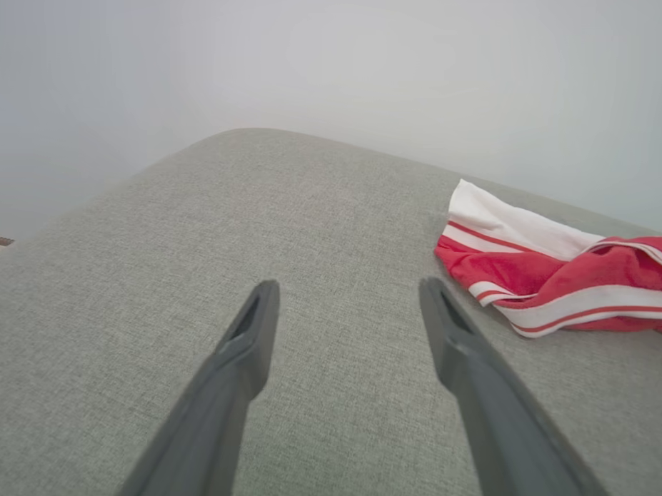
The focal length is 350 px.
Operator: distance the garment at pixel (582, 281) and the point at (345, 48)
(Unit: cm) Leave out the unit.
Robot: 48.3
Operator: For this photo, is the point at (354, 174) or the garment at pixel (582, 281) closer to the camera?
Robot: garment at pixel (582, 281)
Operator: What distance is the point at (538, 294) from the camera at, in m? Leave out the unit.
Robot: 0.225
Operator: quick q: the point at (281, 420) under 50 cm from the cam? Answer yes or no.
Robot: Yes
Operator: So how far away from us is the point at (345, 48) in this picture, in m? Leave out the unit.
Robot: 0.540
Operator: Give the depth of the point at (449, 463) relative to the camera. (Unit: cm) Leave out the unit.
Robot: 18.1
